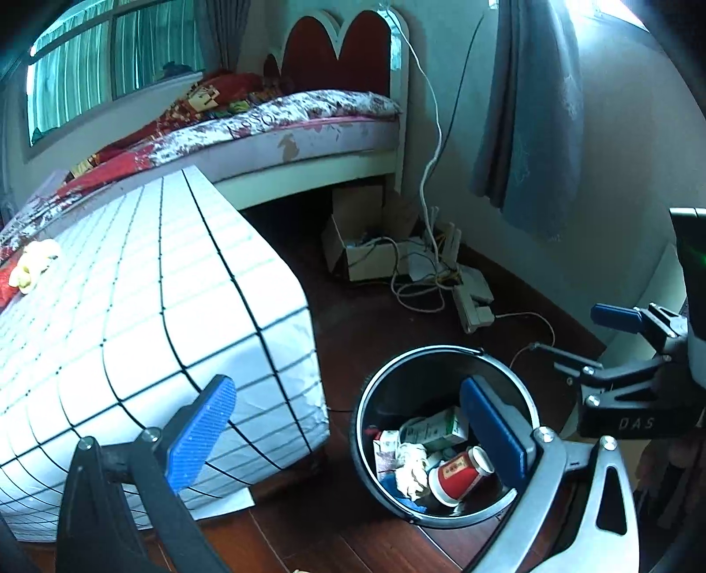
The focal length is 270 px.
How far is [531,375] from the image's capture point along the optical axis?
551 mm

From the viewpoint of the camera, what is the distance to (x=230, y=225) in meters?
0.20

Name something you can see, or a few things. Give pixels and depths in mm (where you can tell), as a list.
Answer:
- green-and-white carton [437,428]: 386 mm
- red paper cup [457,478]: 290 mm
- bed [309,128]: 633 mm
- round black trash bin [375,414]
- white grid-patterned cloth [133,287]: 149 mm

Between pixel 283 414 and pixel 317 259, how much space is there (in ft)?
2.54

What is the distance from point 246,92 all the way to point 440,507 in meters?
1.65

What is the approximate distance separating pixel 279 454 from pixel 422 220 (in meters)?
0.94

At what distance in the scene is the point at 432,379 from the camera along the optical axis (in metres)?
0.38

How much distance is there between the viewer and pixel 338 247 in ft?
2.68

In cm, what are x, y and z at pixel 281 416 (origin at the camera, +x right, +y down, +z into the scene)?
(-5.0, 9.1, 19.5)

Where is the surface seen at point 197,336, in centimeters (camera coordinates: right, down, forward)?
(-7.5, 1.8, 12.3)

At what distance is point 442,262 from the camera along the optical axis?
2.720ft

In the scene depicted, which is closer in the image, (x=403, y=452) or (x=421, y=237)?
(x=403, y=452)

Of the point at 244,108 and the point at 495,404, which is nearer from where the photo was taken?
the point at 495,404

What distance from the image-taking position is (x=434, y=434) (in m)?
0.38

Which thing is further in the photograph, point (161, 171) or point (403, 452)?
point (161, 171)

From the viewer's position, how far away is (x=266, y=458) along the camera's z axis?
0.23 metres

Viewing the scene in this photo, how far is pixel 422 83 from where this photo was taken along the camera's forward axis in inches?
26.02

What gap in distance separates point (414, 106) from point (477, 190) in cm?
45.4
